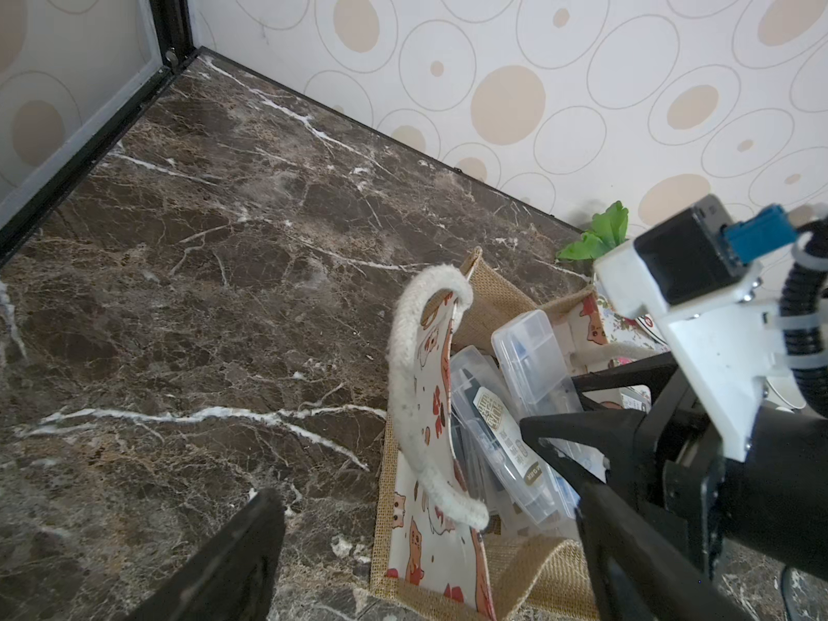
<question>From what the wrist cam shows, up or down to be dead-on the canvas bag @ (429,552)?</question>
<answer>Down</answer>
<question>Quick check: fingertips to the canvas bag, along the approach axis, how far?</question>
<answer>3 inches</answer>
